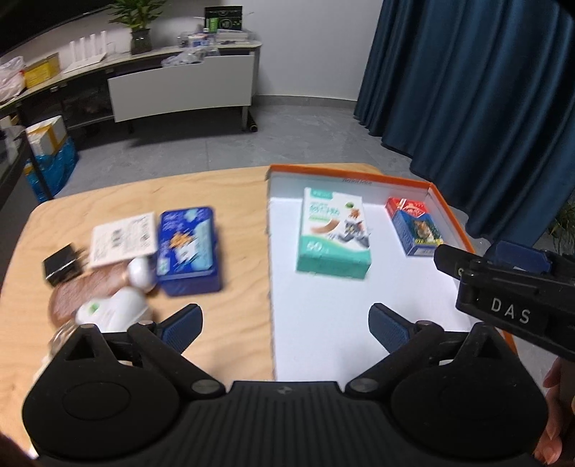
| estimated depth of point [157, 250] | 9.0 inches. |
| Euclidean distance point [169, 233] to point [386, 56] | 59.5 inches. |
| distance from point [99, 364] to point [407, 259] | 12.2 inches. |
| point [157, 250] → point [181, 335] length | 5.6 inches. |
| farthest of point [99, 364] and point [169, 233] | Point [169, 233]. |
